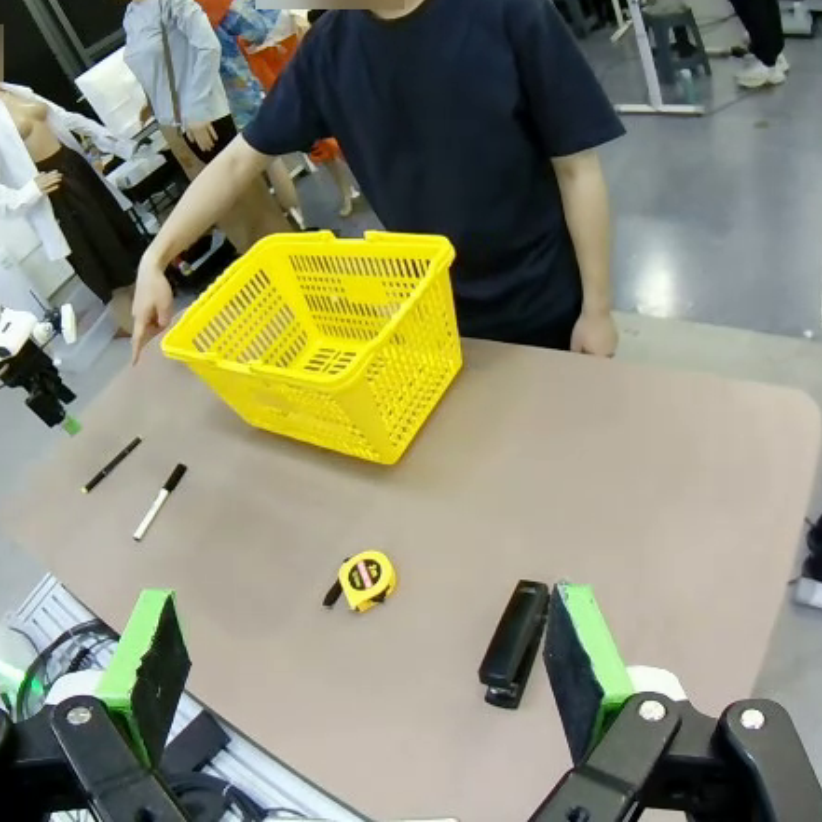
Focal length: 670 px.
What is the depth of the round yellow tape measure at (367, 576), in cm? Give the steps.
Real size ≈ 6.8 cm
Opposite edges: (352, 607), (380, 552)
Size in the image = √((380 − 352)² + (607 − 552)²) = 62 px
Depth = focal length × real size / size in the image = 670 × 6.8 / 62 = 73.5 cm
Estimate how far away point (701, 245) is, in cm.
229.8
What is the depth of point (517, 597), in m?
0.600
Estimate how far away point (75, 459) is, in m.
1.138
